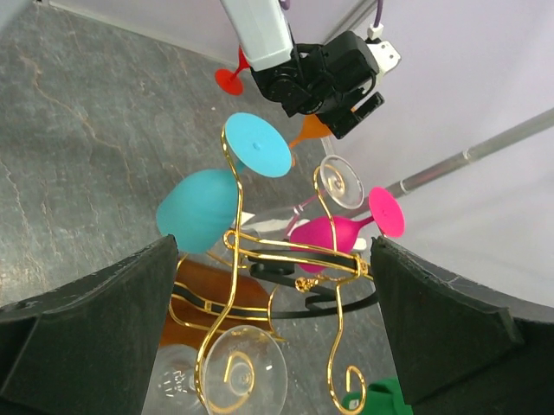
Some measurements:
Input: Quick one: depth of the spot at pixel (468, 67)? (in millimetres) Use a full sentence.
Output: From the viewpoint of this photo, the spot at pixel (468, 67) is 657 millimetres away.
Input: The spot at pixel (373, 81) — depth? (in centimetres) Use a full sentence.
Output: The spot at pixel (373, 81) lies at roughly 47 centimetres from the camera.
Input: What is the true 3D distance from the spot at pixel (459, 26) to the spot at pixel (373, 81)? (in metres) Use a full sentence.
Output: distance from the spot at pixel (459, 26) to the spot at pixel (373, 81) is roughly 0.36 metres
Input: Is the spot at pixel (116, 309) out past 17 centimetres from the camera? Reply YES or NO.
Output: NO.
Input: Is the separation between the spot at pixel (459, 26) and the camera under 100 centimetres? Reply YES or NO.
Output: YES.
